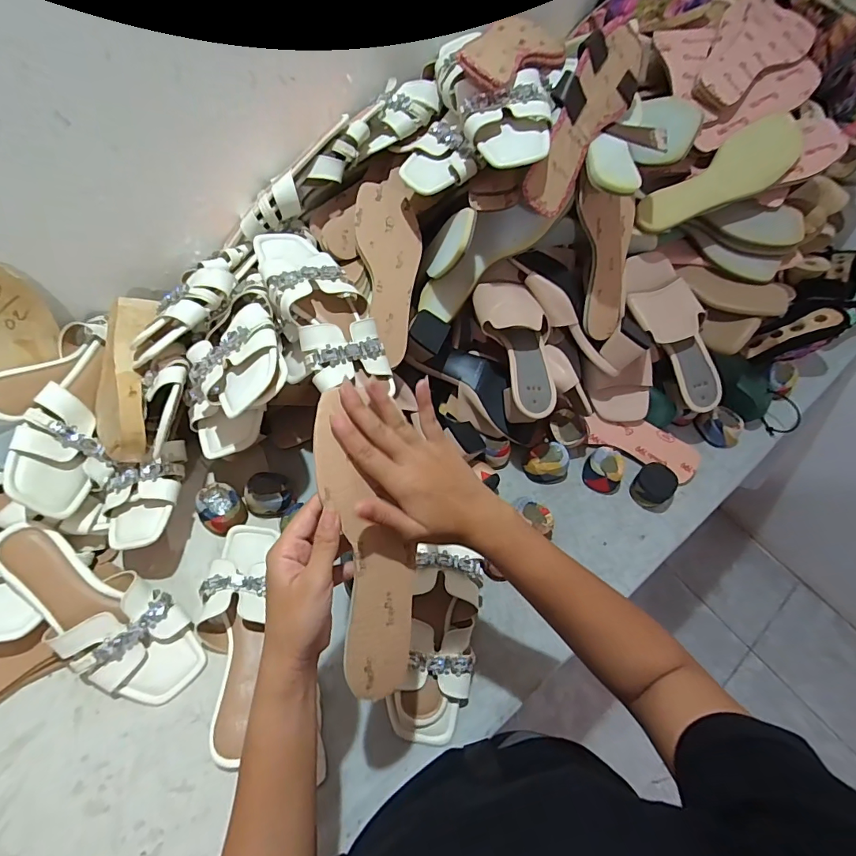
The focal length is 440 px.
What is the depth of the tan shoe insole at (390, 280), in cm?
56.8
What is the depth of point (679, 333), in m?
0.602
